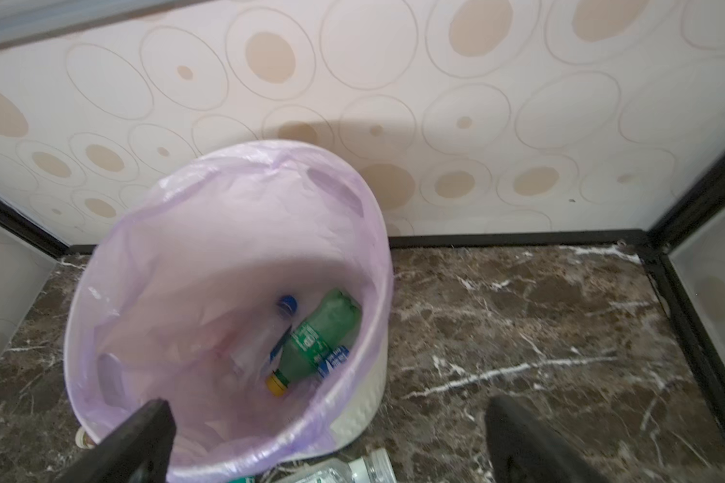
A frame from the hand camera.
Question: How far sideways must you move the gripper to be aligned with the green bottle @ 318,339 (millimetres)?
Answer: Something like 12 millimetres to the left.

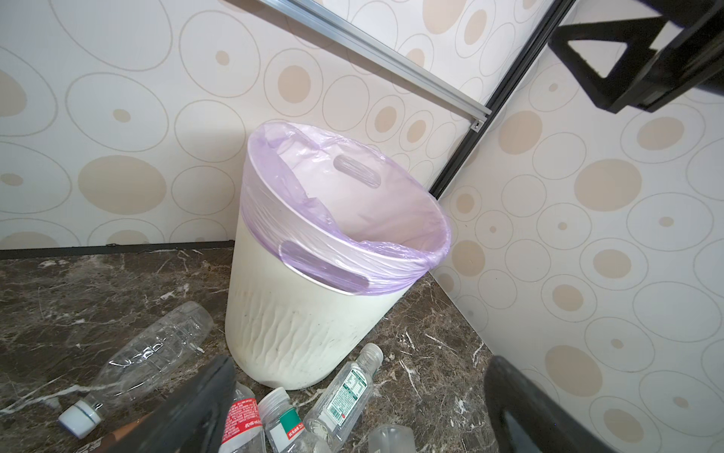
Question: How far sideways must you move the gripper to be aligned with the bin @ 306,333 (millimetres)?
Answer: Something like 58 millimetres to the left.

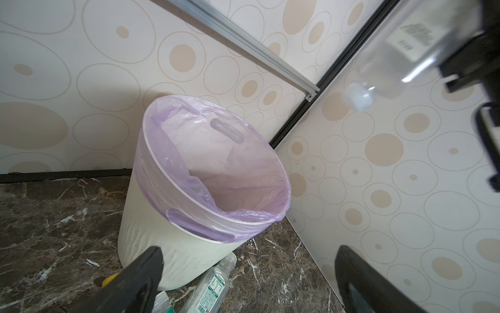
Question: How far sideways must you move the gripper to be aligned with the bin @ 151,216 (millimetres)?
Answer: Something like 122 millimetres to the left.

